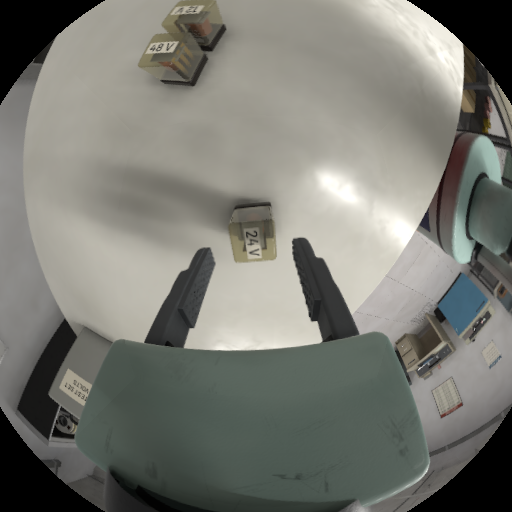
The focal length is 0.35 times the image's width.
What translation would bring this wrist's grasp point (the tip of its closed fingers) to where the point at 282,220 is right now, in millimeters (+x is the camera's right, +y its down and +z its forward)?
(30, -30, 46)

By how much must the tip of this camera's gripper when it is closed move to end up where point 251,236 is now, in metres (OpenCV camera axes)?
(-0.001, -0.008, -0.003)

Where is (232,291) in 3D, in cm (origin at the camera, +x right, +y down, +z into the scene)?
(-3.1, 4.7, 23.3)

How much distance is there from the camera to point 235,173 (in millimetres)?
156

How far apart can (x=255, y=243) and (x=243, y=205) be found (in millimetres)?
52

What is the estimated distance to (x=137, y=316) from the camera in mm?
278

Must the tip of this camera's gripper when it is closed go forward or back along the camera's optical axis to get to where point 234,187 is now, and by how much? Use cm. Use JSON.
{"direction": "forward", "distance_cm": 2.9}

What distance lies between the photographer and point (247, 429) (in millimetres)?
23

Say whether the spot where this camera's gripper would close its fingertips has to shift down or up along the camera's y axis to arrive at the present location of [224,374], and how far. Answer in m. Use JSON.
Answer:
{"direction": "down", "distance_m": 0.034}

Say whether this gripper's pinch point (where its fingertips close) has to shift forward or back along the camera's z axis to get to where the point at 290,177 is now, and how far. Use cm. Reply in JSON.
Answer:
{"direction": "forward", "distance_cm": 2.3}

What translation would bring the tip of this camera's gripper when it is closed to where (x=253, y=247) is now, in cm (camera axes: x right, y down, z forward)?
(0.1, 0.0, 0.1)

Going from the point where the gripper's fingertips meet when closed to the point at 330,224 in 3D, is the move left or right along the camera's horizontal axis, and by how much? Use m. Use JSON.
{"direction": "right", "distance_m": 0.084}

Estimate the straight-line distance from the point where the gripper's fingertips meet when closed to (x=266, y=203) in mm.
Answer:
54

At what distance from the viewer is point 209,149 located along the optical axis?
14.4 cm

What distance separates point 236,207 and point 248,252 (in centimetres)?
5.1

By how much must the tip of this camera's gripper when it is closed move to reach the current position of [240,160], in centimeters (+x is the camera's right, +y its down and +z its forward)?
(-1.2, -8.2, 1.5)

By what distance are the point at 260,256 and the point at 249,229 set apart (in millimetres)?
24

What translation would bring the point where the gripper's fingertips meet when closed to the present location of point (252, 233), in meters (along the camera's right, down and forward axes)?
(0.000, -0.010, -0.005)

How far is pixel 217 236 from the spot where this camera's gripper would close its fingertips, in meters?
0.07

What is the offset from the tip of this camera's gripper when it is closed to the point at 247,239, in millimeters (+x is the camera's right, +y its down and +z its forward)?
(-4, -6, -2)
